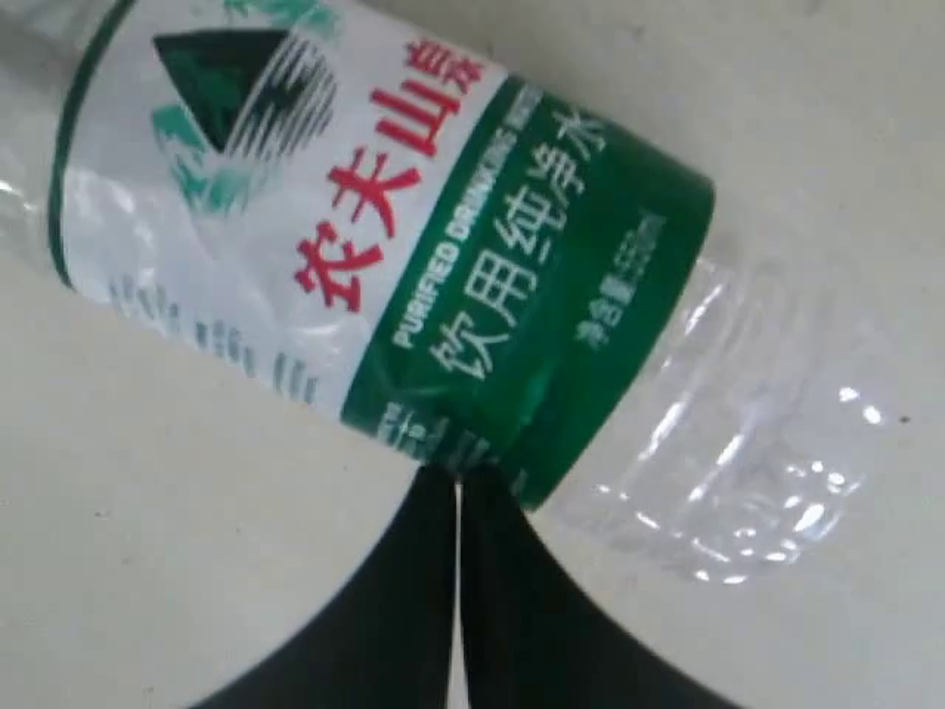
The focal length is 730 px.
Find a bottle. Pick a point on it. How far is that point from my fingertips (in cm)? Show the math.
Where the fingertips would meet: pixel (466, 519), depth ≈ 12.0 cm
Bottle: pixel (306, 188), depth ≈ 11.2 cm
Forward = object depth − fingertip depth = 11.2 − 12.0 = -0.8 cm
Right of the fingertips ≈ -2.4 cm
Down from the fingertips ≈ -5.3 cm
Straight-line distance = √(forward² + right² + down²) = √((-0.8)² + (-2.4)² + (-5.3)²) = 5.9 cm
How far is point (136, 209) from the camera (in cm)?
11.7
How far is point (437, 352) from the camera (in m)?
0.115
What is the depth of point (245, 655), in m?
0.209
